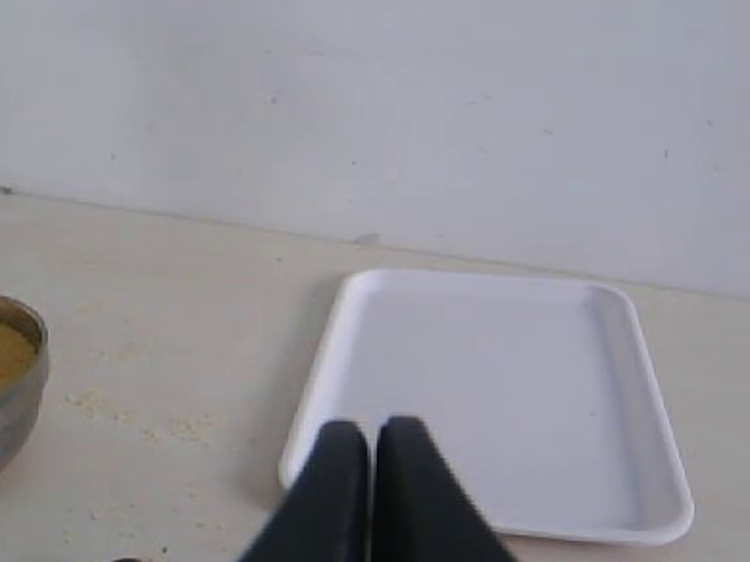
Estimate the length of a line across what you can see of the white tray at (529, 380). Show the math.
Physical size ≈ 19.7 cm
Opposite edges: (308, 383), (668, 420)
Size in the image = √((668 − 308)² + (420 − 383)²) = 362 px
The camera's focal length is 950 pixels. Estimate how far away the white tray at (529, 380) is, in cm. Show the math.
Depth = focal length × physical size / size in the image = 950 × 19.7 / 362 = 51.7 cm
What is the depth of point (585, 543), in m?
0.437
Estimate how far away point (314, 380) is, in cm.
54.0
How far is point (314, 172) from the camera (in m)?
0.727
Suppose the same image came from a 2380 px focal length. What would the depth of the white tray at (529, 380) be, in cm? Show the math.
Depth = focal length × physical size / size in the image = 2380 × 19.7 / 362 = 129.5 cm
